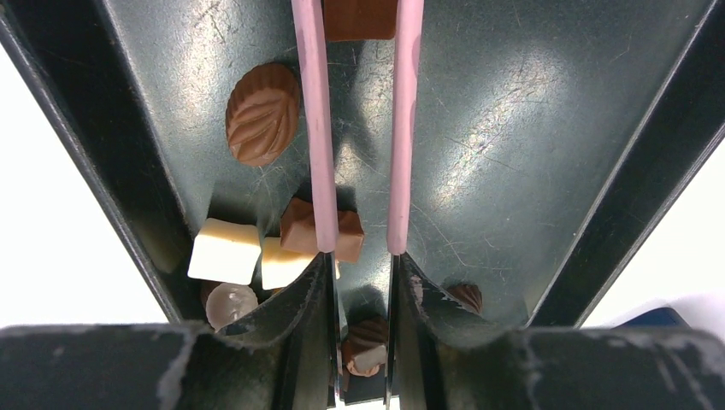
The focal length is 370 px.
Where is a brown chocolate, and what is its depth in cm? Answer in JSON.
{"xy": [262, 107], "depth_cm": 12.1}
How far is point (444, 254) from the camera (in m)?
0.209
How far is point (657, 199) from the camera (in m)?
0.175
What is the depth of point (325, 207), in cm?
12.2
